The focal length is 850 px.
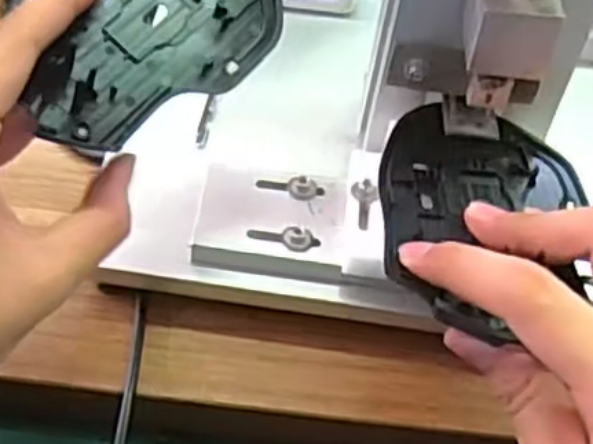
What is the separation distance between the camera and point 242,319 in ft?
1.18

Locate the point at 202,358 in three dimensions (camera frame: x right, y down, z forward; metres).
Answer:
(-0.038, 0.055, 0.345)

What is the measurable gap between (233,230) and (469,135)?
0.327 ft

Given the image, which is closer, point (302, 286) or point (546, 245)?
point (546, 245)

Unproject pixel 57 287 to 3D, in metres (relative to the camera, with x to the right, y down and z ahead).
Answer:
(-0.076, 0.021, 0.263)

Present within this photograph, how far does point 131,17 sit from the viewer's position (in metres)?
0.29

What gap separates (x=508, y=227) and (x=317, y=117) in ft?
0.49

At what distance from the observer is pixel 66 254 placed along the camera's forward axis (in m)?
0.27

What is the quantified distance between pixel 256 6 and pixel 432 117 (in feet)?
0.28

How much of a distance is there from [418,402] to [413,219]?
0.07 meters

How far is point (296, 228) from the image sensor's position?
350mm

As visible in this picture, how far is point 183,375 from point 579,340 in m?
0.15

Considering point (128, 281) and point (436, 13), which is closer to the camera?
point (436, 13)

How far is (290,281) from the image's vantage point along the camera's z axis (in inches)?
13.60

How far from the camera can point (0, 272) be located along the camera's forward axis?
248mm

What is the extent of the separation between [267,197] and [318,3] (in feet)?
0.54

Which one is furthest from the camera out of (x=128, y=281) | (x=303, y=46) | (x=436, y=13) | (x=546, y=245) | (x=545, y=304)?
(x=303, y=46)

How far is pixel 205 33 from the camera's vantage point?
302 mm

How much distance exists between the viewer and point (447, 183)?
32.9 centimetres

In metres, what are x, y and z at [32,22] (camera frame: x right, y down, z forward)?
(-0.083, -0.063, 0.259)

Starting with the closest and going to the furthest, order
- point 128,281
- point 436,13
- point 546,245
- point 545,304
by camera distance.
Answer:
1. point 545,304
2. point 546,245
3. point 436,13
4. point 128,281

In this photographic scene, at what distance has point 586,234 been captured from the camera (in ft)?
0.90

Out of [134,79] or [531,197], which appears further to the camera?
[531,197]
